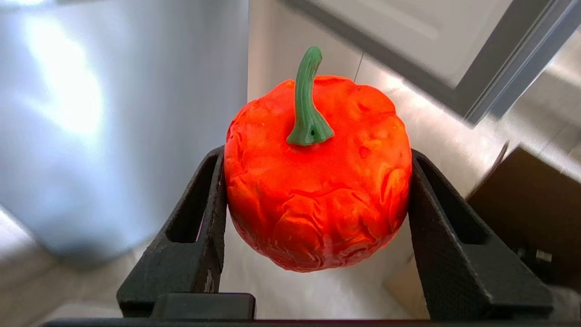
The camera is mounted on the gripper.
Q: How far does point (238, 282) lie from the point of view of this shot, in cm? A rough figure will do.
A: Approx. 97 centimetres
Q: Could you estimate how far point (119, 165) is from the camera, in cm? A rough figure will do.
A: Approx. 73 centimetres
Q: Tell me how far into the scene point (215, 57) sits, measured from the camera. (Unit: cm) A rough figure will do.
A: Approx. 70 centimetres
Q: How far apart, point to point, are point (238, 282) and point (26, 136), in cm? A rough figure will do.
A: Approx. 70 centimetres
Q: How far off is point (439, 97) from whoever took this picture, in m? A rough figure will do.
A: Approx. 0.34 metres
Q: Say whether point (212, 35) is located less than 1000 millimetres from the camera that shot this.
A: Yes
